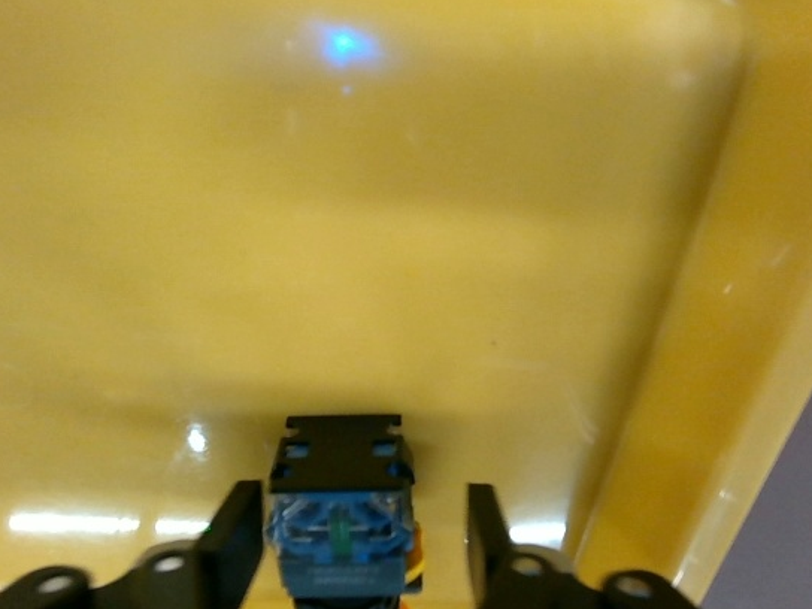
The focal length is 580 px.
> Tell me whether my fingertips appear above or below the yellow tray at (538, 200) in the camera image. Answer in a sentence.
The fingertips appear below the yellow tray at (538, 200) in the camera image.
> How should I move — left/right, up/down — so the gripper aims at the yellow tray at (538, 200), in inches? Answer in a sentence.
Slide 1.6in to the right and 3.4in up.
